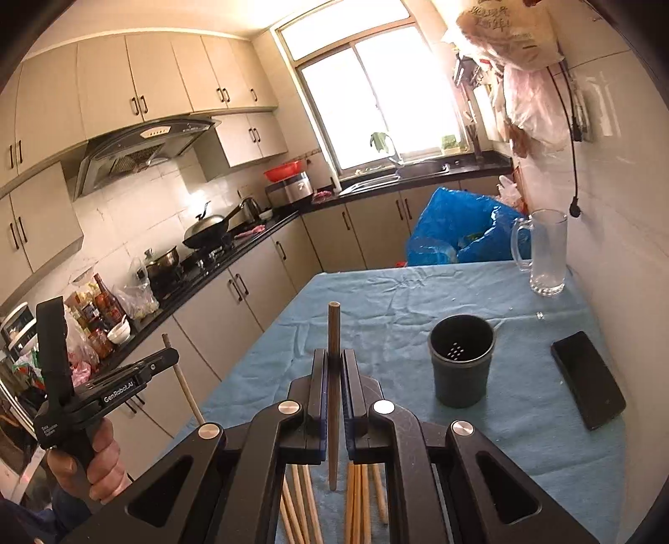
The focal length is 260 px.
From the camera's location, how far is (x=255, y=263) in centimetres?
138.7

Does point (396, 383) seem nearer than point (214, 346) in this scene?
Yes

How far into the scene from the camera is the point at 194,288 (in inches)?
41.43

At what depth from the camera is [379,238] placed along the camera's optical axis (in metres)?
1.628

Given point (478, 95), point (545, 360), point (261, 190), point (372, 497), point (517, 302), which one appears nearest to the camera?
point (372, 497)

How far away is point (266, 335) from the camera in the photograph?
59.2 centimetres

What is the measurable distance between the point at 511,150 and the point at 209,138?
180.6cm

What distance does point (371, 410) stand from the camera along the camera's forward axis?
7.4cm

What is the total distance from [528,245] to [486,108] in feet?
3.684

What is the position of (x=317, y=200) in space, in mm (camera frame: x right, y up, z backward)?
(-89, 685, -1891)

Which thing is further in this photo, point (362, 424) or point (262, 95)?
point (262, 95)

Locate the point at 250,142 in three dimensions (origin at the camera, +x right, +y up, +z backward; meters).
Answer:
(-0.605, 1.124, -1.673)

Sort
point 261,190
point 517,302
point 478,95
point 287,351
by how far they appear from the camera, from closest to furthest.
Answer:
point 517,302 < point 287,351 < point 478,95 < point 261,190

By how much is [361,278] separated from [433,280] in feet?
0.662

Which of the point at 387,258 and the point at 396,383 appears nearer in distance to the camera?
the point at 396,383

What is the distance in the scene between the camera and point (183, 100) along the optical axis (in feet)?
3.452

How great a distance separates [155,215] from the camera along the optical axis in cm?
132.7

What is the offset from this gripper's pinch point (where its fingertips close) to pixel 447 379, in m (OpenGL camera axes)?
(0.136, -0.068, -0.134)

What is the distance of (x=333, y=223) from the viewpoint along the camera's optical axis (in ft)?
5.613

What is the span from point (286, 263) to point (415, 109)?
1548 millimetres

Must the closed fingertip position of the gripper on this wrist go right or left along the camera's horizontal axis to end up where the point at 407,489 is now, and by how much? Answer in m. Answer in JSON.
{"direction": "right", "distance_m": 0.016}

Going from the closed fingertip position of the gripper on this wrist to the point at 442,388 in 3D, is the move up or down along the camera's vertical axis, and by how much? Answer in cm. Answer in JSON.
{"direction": "down", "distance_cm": 8.7}

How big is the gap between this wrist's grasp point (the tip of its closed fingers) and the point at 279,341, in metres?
0.448

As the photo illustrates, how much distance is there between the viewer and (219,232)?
1370 mm

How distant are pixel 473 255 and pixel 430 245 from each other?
21.3 cm

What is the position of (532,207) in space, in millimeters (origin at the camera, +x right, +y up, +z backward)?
(925, 375, -855)

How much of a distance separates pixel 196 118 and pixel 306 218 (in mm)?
1027
